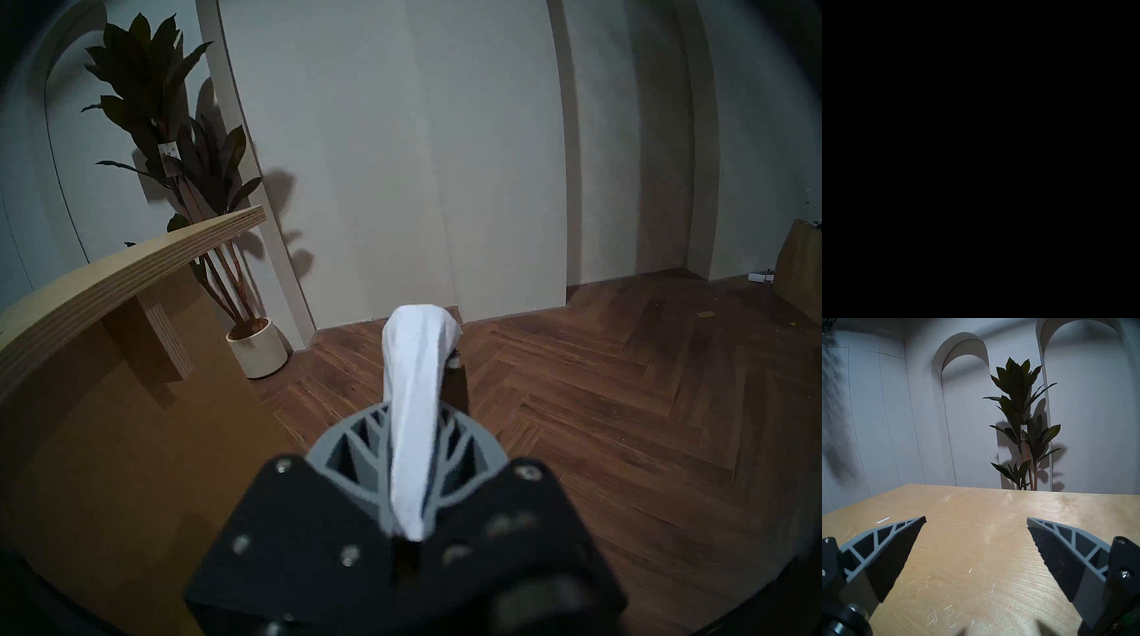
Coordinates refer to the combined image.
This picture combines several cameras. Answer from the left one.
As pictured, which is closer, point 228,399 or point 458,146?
point 228,399

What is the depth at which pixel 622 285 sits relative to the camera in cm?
151.0

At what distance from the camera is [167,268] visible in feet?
0.674

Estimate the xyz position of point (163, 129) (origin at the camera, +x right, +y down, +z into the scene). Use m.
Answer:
(-0.910, -0.698, 0.977)

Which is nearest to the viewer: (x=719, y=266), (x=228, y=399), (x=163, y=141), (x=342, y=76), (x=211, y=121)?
(x=228, y=399)

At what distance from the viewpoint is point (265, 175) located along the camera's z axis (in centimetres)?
138.5

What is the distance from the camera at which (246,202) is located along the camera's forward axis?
4.154 feet

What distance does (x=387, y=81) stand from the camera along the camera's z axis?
1.206 meters

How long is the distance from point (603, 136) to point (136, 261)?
1.706 meters

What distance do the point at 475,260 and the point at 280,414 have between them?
1.016 m

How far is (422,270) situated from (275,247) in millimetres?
712

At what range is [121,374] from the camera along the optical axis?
0.222m

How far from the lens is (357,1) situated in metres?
1.052

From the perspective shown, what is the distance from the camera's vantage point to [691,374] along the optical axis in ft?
3.015

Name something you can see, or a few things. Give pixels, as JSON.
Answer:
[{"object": "white packet", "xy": [415, 399]}]

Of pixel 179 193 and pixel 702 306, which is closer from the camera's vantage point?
pixel 179 193

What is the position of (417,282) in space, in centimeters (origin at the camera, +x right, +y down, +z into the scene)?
(3.6, -17.8, 162.0)

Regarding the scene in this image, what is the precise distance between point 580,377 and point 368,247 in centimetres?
106.9
